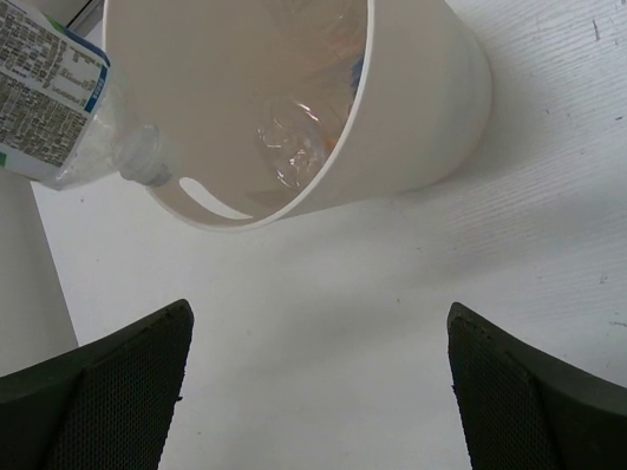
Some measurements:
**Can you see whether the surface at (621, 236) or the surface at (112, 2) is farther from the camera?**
It would be the surface at (621, 236).

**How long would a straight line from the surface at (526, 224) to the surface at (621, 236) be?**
Around 7.3 cm.

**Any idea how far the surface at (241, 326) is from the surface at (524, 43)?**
Approximately 45.3 cm.

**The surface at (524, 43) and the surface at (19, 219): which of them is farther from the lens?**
I think the surface at (19, 219).

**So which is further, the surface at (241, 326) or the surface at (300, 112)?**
Looks like the surface at (241, 326).

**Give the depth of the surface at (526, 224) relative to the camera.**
Maybe 39.1 cm.

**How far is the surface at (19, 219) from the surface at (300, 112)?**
Looks like 90.4 cm.

